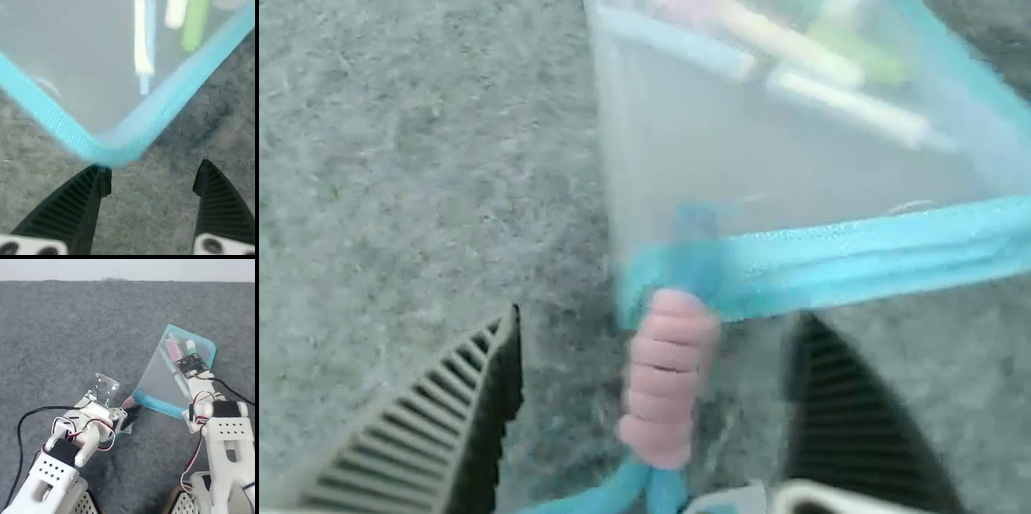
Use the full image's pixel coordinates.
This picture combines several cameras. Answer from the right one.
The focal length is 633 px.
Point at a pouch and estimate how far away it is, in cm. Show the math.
Location: (756, 168)
Opposite edges: (600, 120), (990, 68)
Size in the image = √((990 - 600)² + (120 - 68)²) = 393 px
Real size ≈ 13.3 cm
Depth = focal length × real size / size in the image = 633 × 13.3 / 393 = 21.4 cm
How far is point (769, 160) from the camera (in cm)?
20.6
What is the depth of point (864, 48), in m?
0.23
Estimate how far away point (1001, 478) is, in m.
0.17
